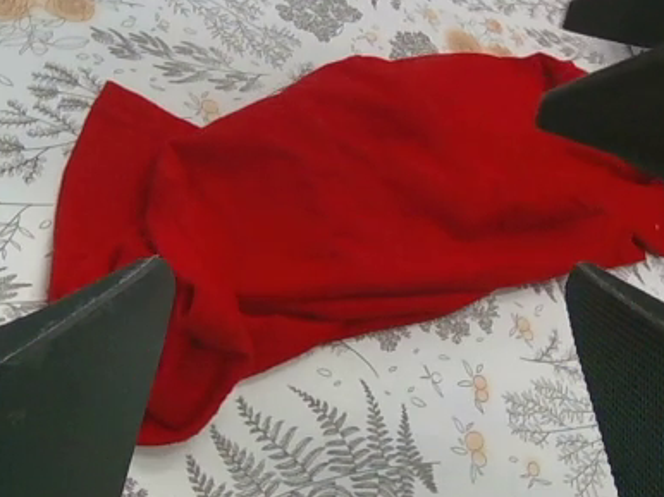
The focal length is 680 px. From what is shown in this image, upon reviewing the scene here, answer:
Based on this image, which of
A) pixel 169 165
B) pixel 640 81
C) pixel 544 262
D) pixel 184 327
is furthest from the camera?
pixel 544 262

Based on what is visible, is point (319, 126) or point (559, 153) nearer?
point (319, 126)

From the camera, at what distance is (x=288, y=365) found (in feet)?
1.206

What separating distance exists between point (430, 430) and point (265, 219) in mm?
151

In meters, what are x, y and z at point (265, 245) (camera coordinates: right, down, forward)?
(-0.036, -0.002, 0.372)

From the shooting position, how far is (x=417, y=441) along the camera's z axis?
381 mm

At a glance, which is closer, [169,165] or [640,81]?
[640,81]

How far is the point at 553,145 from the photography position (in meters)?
0.520

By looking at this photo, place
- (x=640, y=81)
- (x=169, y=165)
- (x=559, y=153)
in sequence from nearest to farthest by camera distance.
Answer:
(x=640, y=81) < (x=169, y=165) < (x=559, y=153)

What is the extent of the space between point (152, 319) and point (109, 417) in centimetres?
2.5

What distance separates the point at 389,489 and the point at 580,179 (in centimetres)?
28.4

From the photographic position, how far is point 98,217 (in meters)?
0.353

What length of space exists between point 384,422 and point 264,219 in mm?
130

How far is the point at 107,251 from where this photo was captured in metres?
0.342

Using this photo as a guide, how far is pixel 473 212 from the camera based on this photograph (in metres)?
0.449

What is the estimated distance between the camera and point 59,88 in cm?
38.1

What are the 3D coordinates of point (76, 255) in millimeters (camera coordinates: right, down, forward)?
(-124, 3, 337)

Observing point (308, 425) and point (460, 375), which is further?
point (460, 375)

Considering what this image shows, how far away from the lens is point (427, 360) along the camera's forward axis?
408 mm

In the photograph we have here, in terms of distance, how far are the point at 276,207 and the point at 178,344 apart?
0.104m

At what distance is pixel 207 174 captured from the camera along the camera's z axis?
14.79 inches

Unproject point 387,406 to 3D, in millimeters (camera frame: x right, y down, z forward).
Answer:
(32, 88, 382)

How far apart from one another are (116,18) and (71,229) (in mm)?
155
